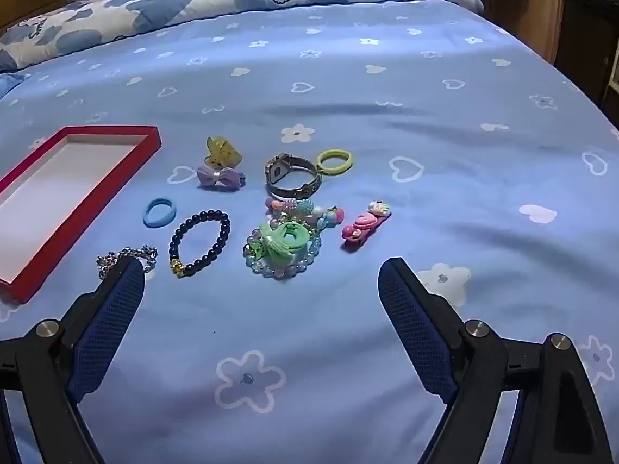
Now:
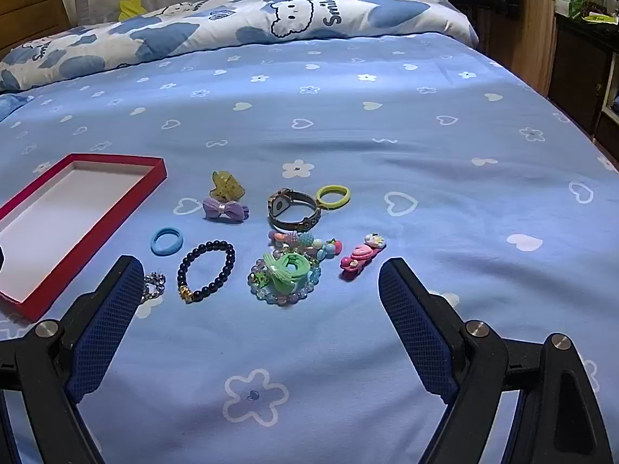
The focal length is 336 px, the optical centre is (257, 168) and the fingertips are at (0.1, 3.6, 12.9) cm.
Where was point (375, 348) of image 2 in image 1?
[379, 328]
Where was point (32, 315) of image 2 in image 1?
[22, 296]
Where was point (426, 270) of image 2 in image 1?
[434, 241]
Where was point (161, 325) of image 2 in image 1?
[151, 302]
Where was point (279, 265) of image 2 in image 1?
[276, 236]
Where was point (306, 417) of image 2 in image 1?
[303, 404]
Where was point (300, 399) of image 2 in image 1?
[297, 384]
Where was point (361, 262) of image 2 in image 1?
[365, 231]
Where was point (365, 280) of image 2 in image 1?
[368, 252]
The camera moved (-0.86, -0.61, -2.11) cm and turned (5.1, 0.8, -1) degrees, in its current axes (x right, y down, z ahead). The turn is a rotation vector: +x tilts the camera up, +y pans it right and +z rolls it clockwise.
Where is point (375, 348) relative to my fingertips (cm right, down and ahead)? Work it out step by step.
In image 1: (379, 328)
Lens distortion: too large to triangulate
Estimated depth ≈ 20.1 cm
Right of the camera ≈ 8.3 cm
Down from the camera ≈ 12.6 cm
Offset = (right, down, depth) - fingertips = (8.3, 12.6, 20.1) - (0.1, 3.6, 12.9) = (8.2, 9.0, 7.2) cm
Between the fingers? no
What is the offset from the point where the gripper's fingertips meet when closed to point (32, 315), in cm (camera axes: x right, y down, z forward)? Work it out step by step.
In image 1: (22, 296)
Lens distortion: too large to triangulate
Estimated depth ≈ 24.6 cm
Right of the camera ≈ -21.7 cm
Down from the camera ≈ 14.2 cm
Offset = (right, down, depth) - fingertips = (-21.7, 14.2, 24.6) - (0.1, 3.6, 12.9) = (-21.8, 10.6, 11.7) cm
Between the fingers? no
